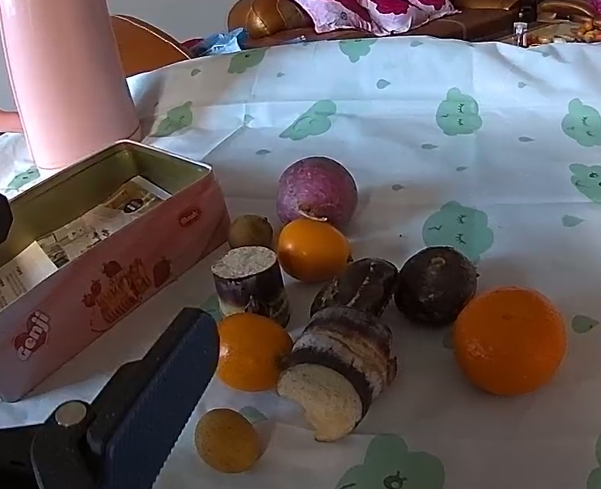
**Pick the nearer of the green-patterned tablecloth at column 562, row 123 and the purple round fruit at column 317, row 191.**
The purple round fruit

**Now find how far the open pink tin at column 99, row 263 is from the green-patterned tablecloth at column 562, row 123.**
15.6 inches

**I want to know how far pixel column 315, row 35 is from the purple round fruit at column 317, row 191.**
87.6 inches

**which one closer to camera, pixel column 297, row 124 or pixel column 323, row 266?**
Pixel column 323, row 266

**At what distance from the camera does the open pink tin at column 99, row 263 appear?**
10.1 inches

**what is distance between pixel column 596, row 56 and pixel column 323, row 266**
14.3 inches

**Camera-wise, pixel column 315, row 35 or pixel column 288, row 464, which is closer?**
Pixel column 288, row 464

**am i right that pixel column 596, row 56 is further from camera than pixel column 394, row 17
Answer yes or no.**
No

